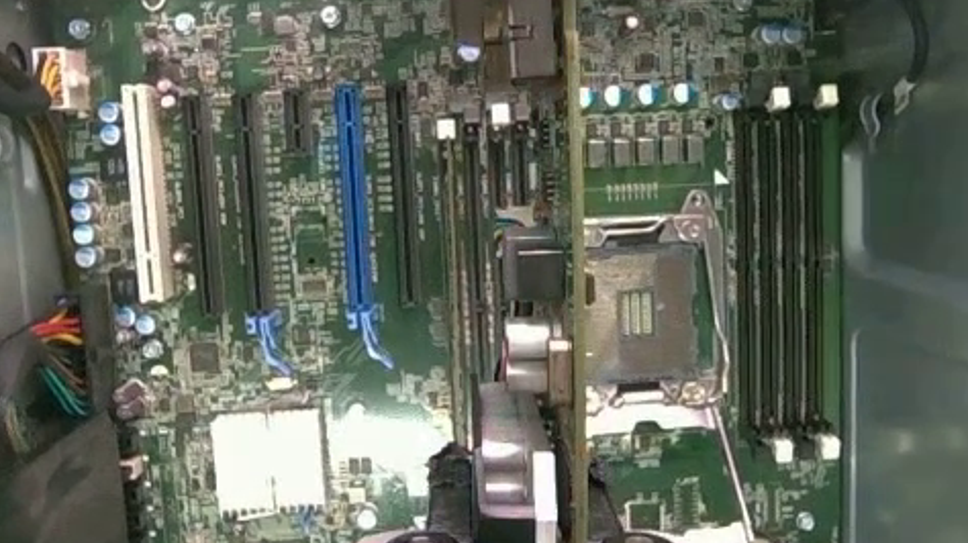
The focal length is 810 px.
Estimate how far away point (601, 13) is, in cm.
33.1
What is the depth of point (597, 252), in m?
0.34
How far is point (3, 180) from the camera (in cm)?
29.2
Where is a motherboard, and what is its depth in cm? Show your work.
Position in the image: (303, 176)
Edges: (103, 279), (837, 235)
Span in pixels = √((837 − 103)² + (279 − 235)²) = 735 px
Physical span ≈ 30.9 cm
Depth = focal length × physical span ÷ span in pixels = 810 × 30.9 ÷ 735 = 34.1 cm
